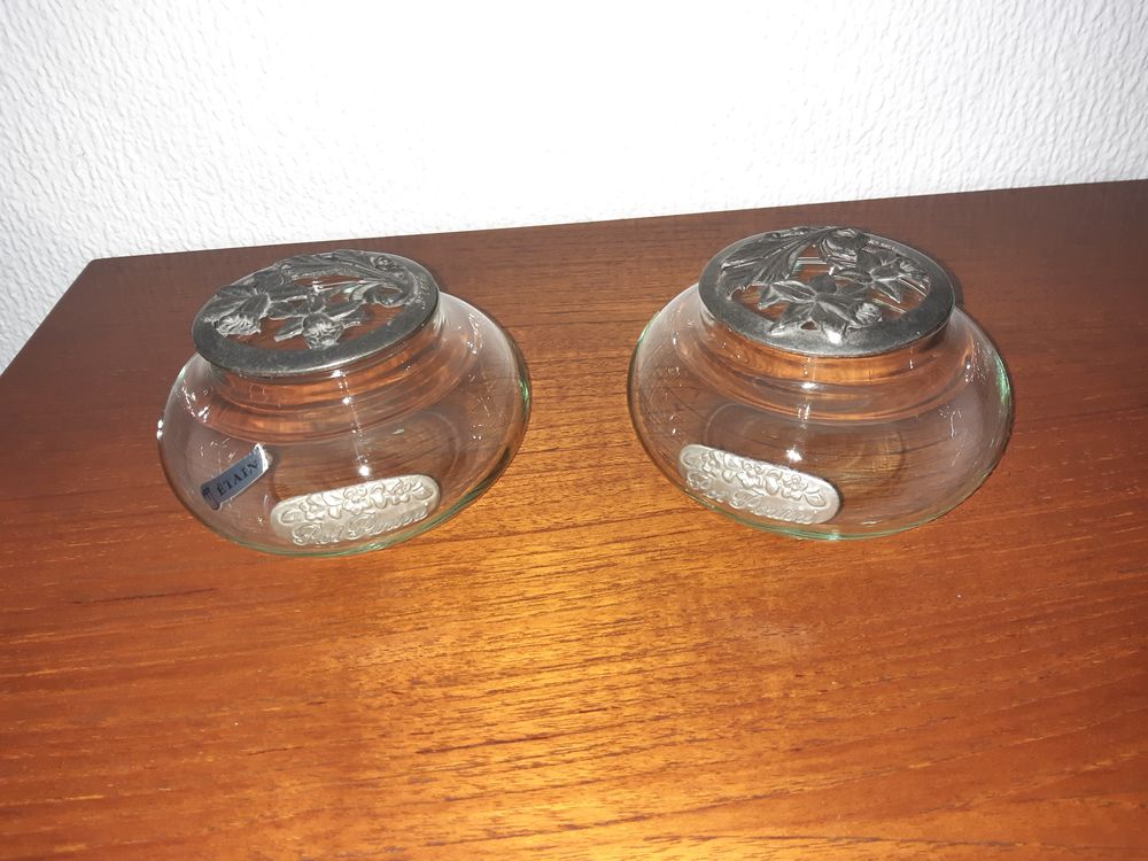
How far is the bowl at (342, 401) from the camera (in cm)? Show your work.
Edges: (164, 403), (531, 401)
Physical span ≈ 11.1 cm
Apparent span = √((531 − 164)² + (403 − 401)²) = 367 px
Focal length ≈ 860 px
Distance from the camera = focal length × physical span ÷ apparent span = 860 × 11.1 ÷ 367 = 26.0 cm
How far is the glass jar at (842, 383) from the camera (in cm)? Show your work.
Edges: (627, 385), (1012, 385)
Physical span ≈ 11.3 cm
Apparent span = 1012 − 627 = 385 px
Distance from the camera = focal length × physical span ÷ apparent span = 860 × 11.3 ÷ 385 = 25.2 cm
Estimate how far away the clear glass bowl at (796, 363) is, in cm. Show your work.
Edges: (627, 385), (1012, 385)
Physical span ≈ 11.3 cm
Apparent span = 1012 − 627 = 385 px
Distance from the camera = focal length × physical span ÷ apparent span = 860 × 11.3 ÷ 385 = 25.2 cm
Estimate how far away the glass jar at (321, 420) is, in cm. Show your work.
Edges: (164, 403), (531, 401)
Physical span ≈ 11.1 cm
Apparent span = √((531 − 164)² + (403 − 401)²) = 367 px
Distance from the camera = focal length × physical span ÷ apparent span = 860 × 11.1 ÷ 367 = 26.0 cm
